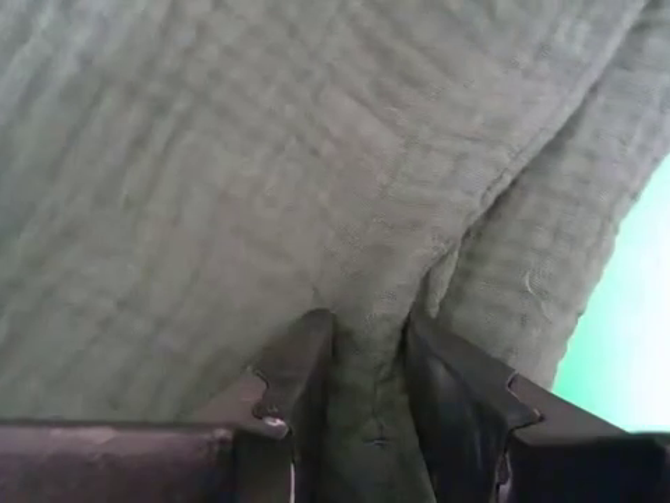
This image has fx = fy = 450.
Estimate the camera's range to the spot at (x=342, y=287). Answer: roughly 4.1 inches
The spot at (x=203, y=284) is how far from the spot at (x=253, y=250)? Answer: roughly 0.5 inches
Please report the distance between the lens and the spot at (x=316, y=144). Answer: roughly 4.1 inches
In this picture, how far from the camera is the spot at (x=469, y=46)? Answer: roughly 4.4 inches
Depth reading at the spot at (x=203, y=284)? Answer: roughly 3.8 inches
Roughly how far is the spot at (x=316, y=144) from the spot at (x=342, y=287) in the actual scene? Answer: roughly 1.3 inches
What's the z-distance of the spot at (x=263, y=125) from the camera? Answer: roughly 4.0 inches
